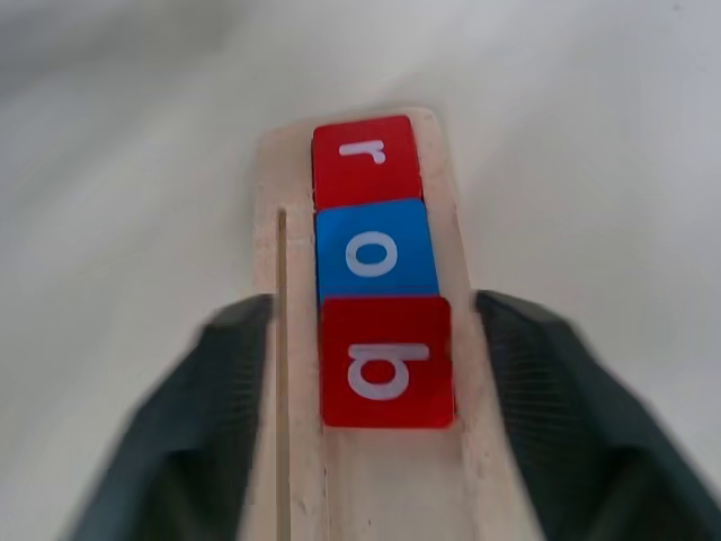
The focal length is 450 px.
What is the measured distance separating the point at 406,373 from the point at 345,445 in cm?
2.4

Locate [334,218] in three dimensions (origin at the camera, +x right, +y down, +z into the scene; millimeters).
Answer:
(-6, -15, 128)

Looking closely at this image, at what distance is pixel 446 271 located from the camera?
0.122 meters

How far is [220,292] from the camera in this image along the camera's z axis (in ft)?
0.448

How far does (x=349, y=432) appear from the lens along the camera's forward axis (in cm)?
11.0

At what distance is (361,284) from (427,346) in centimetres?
2.4

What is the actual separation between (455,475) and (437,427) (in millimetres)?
12

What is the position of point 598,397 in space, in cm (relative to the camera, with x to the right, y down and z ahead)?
(3.6, 1.9, 6.4)

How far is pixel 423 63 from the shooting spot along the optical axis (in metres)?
0.162

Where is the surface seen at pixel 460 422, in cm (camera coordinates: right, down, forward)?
(2.5, 3.6, 10.4)

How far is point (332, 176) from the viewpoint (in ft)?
0.441

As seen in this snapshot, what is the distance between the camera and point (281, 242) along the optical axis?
0.443ft

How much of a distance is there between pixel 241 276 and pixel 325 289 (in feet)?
0.108

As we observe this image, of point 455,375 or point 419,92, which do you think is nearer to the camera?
point 455,375

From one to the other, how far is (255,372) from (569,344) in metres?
0.066

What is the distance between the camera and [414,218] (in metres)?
0.124

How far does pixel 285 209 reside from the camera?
0.140m

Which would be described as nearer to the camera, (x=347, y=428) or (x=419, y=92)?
(x=347, y=428)

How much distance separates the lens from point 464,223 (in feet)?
0.433

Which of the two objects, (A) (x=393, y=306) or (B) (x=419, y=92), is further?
(B) (x=419, y=92)

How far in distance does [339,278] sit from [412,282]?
0.019m
